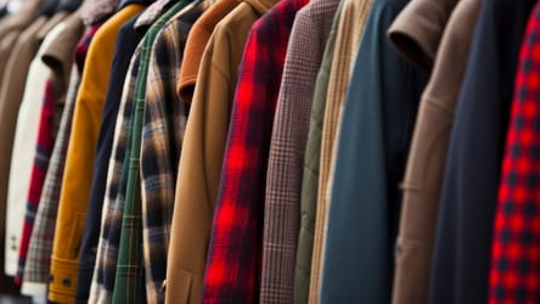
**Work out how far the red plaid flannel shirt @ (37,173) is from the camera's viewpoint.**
12.6ft, roughly.

